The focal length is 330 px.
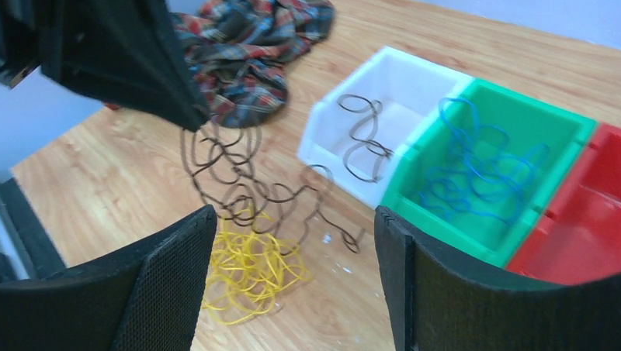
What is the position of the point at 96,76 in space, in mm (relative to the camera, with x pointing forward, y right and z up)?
(183, -119, 55)

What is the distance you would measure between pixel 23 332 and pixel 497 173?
1.378 ft

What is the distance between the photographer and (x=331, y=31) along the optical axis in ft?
2.002

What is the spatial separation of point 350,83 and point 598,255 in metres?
0.302

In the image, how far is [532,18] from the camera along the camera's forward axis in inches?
20.29

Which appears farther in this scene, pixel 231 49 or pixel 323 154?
pixel 231 49

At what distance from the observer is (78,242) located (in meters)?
0.420

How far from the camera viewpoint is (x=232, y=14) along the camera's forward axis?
52.4 centimetres

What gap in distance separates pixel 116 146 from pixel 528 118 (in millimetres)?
559

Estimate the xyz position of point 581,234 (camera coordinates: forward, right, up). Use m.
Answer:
(0.326, 0.267, -0.058)

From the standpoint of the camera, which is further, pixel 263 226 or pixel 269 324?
pixel 263 226

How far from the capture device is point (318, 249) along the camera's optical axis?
364 mm

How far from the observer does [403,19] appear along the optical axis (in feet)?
1.953

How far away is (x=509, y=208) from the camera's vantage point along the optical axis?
0.353 meters

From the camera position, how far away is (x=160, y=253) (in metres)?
0.092

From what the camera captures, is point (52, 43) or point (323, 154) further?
point (323, 154)

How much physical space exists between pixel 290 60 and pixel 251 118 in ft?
0.486

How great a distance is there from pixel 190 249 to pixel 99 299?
5.0cm

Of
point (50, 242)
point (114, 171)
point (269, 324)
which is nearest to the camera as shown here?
point (269, 324)

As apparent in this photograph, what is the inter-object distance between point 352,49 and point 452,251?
0.531m

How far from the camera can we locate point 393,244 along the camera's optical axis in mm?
116

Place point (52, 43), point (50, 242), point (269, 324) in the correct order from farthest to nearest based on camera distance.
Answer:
point (50, 242) > point (269, 324) > point (52, 43)

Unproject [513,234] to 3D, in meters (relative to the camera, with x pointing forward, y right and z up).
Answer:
(0.271, 0.166, -0.048)
